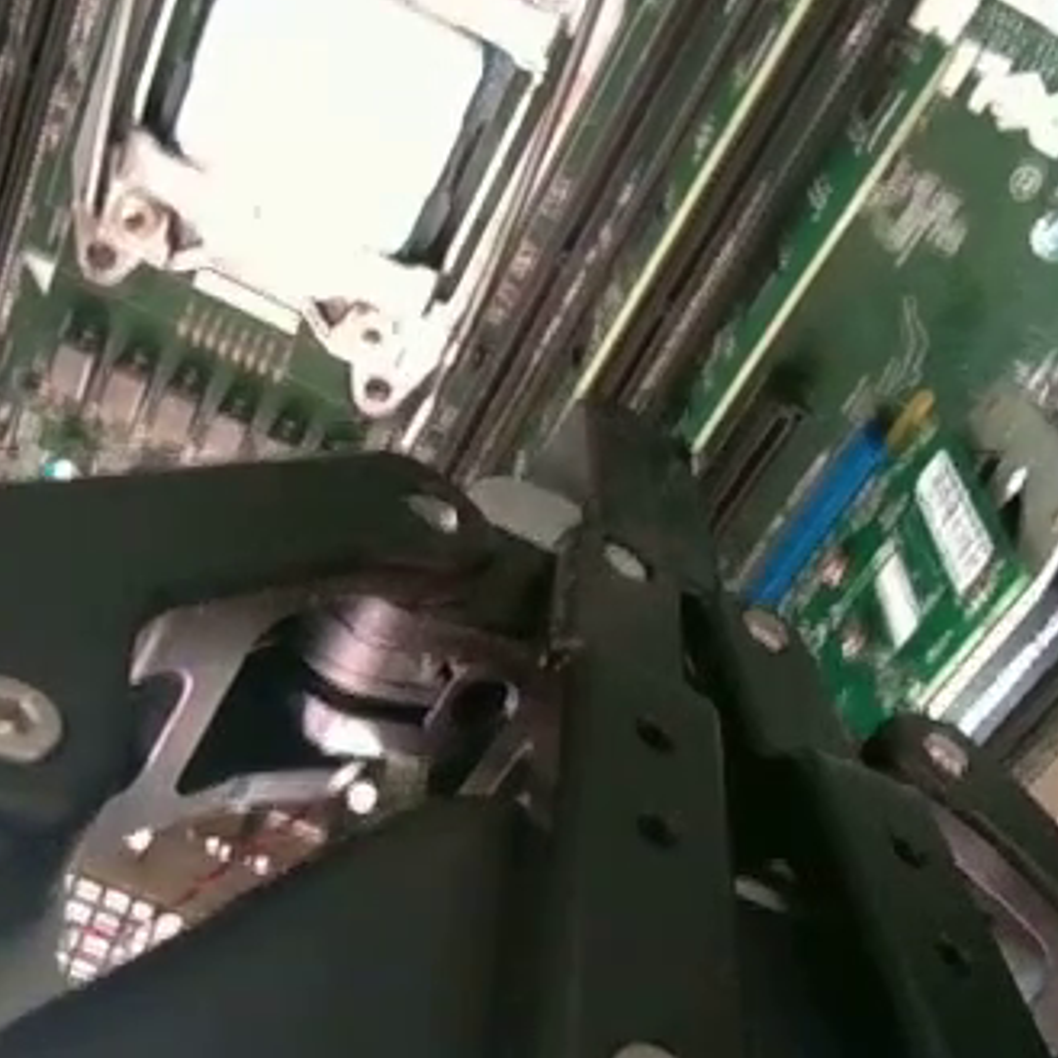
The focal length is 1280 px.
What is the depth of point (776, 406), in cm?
23.2
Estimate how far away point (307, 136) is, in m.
0.21
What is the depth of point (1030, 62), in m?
0.21
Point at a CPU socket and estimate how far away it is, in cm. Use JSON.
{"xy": [358, 40], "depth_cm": 20.5}
